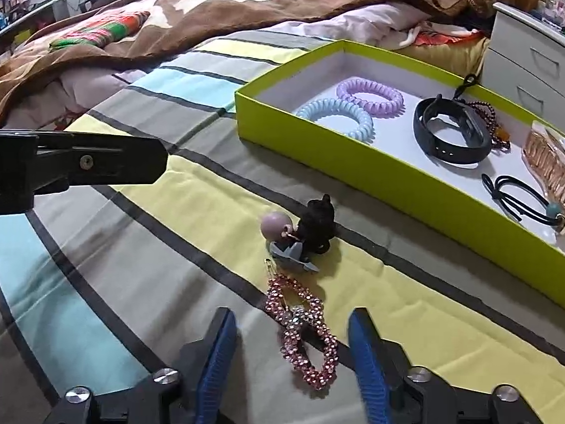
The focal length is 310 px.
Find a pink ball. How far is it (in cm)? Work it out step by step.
Position in the image: (273, 223)
Edge pixels: (262, 234), (288, 216)
Apparent span = sqrt((288 - 262)^2 + (234 - 216)^2) = 32 px
Actual span ≈ 1.5 cm
Distance = focal length * actual span / apparent span = 310 * 1.5 / 32 = 14.5 cm
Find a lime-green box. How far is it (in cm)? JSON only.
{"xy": [356, 157], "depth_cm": 15.1}
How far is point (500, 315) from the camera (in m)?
0.12
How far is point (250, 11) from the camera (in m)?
0.56
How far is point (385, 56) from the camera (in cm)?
23.3
